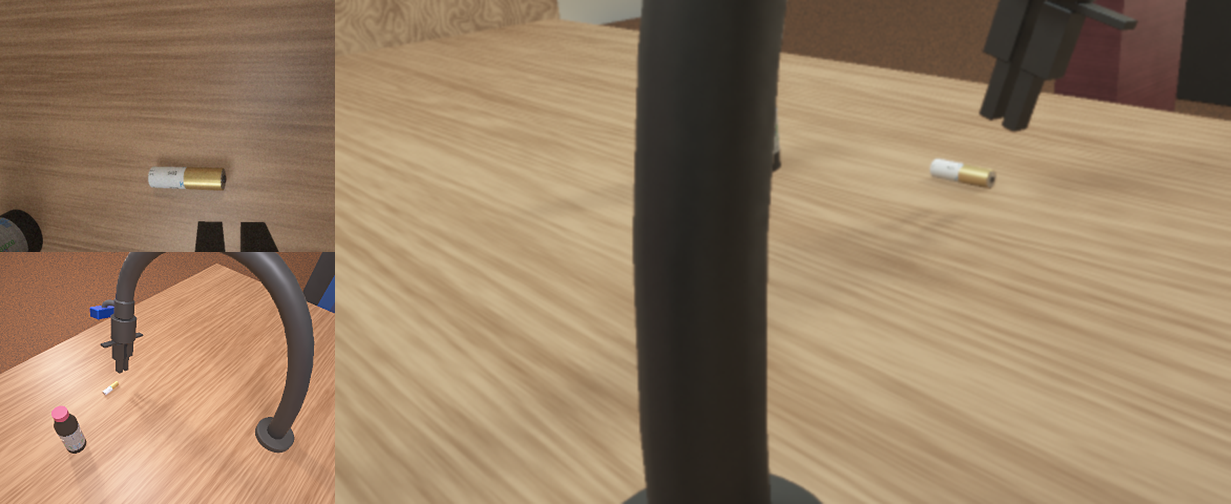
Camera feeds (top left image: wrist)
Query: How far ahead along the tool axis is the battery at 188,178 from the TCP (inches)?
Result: 2
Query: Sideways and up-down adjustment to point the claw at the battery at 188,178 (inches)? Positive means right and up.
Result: -1, 1
